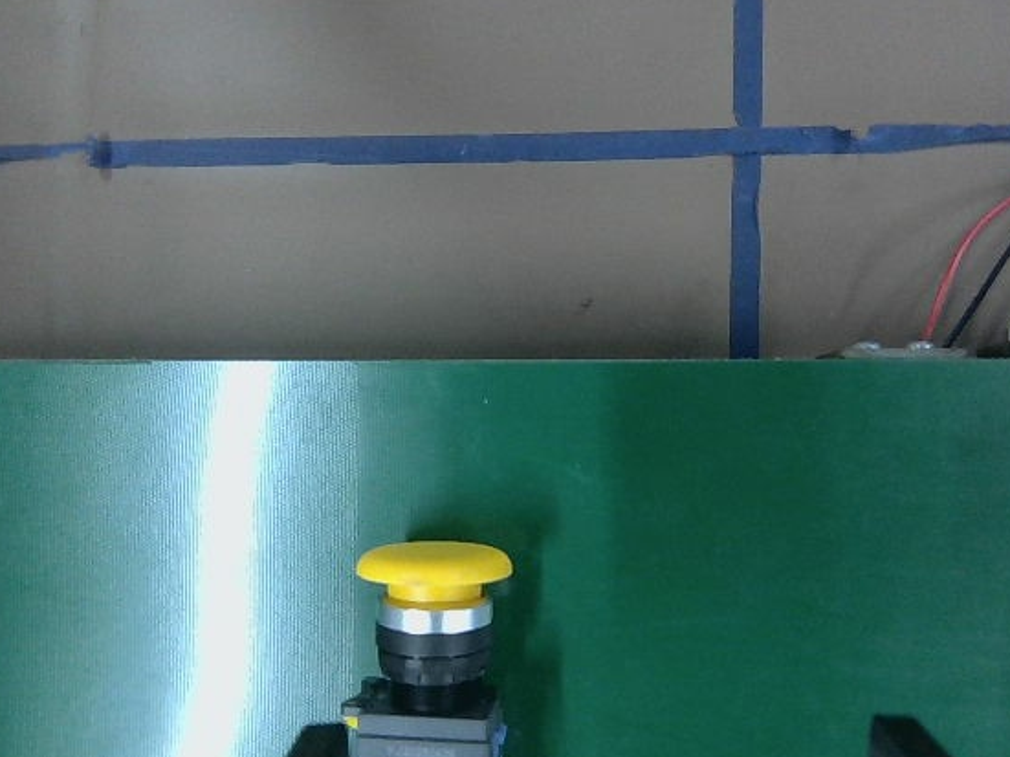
What's the depth to the yellow button at [446, 574]? A rough figure will do. Spell it out. -> Eight inches
